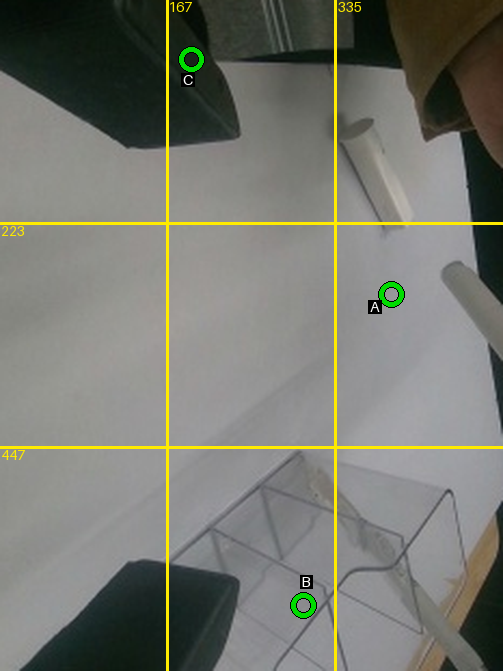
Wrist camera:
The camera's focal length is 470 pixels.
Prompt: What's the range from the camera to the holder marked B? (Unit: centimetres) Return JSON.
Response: {"value_cm": 20.2}

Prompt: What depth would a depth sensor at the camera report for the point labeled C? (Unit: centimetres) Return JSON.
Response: {"value_cm": 6.6}

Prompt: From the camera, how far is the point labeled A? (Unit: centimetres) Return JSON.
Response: {"value_cm": 39.2}

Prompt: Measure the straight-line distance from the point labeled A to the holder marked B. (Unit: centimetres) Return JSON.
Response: {"value_cm": 25.9}

